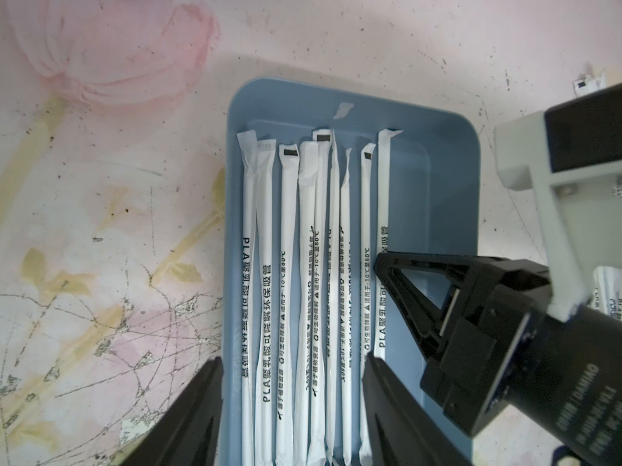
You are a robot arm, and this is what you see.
Query: In terms of depth, which comes first from the camera: the point at [66, 179] or the point at [362, 343]?
Result: That's the point at [66, 179].
Query: The point at [16, 419] is how far from the camera, in inches?
Result: Looks like 5.5 inches.
Query: Need depth of the point at [177, 46] from the camera. [inches]
Result: I'd say 6.5 inches.
